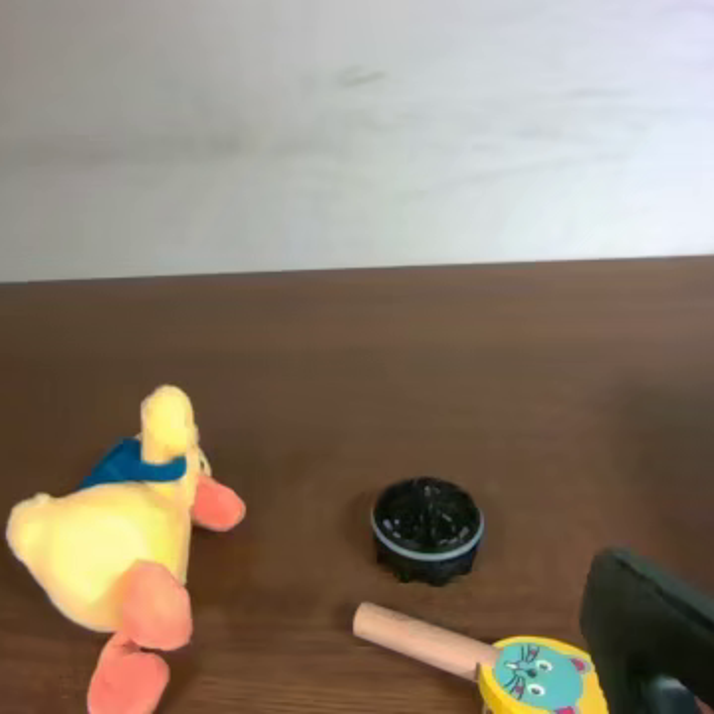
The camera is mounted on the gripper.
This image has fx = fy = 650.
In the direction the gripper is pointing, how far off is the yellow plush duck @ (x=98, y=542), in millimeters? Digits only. 135
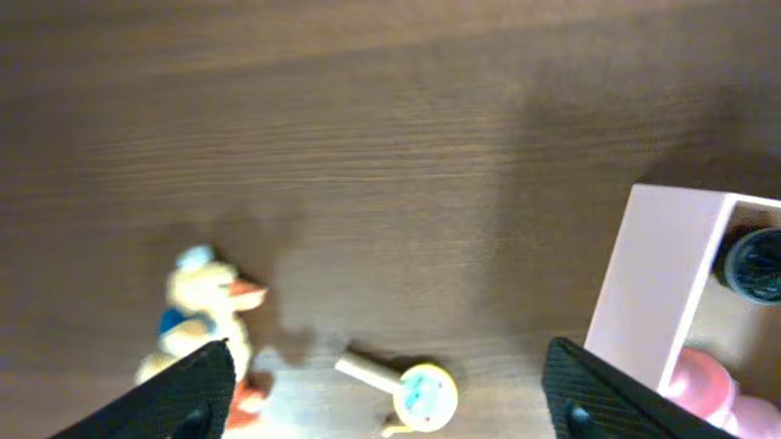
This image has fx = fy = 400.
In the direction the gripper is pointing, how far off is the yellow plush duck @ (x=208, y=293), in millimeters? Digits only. 186
